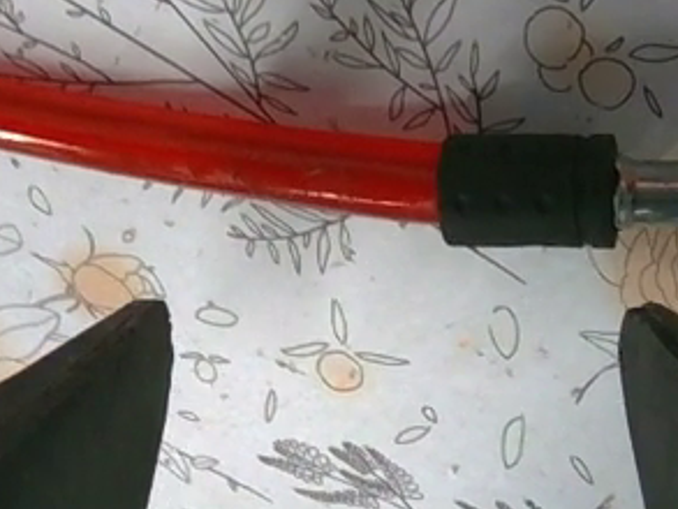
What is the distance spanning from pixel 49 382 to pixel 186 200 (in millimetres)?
75

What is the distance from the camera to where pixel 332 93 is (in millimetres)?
162

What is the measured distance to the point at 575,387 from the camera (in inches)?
6.99

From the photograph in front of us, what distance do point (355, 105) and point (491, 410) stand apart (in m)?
0.063

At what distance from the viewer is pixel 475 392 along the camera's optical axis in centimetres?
18.4

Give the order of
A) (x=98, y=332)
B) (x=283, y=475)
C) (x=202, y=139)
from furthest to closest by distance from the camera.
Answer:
(x=283, y=475) > (x=202, y=139) > (x=98, y=332)

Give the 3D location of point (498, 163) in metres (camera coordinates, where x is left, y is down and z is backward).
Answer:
(-0.024, -0.014, -0.147)

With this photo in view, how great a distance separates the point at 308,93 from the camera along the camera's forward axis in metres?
0.163

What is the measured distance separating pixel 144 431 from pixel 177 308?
0.059 meters

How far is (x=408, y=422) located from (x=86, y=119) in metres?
0.081

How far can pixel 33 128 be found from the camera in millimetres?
174

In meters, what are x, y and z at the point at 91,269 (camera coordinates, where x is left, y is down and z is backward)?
(0.047, 0.003, -0.197)

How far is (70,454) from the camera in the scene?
0.108 meters

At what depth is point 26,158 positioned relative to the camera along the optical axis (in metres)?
0.187

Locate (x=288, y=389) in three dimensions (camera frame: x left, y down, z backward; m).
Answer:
(0.010, 0.026, -0.197)

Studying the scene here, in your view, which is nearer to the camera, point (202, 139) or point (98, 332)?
point (98, 332)

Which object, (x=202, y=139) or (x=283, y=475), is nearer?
(x=202, y=139)

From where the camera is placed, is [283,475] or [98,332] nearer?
[98,332]

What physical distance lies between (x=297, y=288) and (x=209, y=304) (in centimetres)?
1.9

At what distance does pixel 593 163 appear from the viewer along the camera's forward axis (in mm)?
144

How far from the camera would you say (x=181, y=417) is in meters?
0.210

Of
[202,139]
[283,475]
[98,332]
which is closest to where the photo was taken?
[98,332]
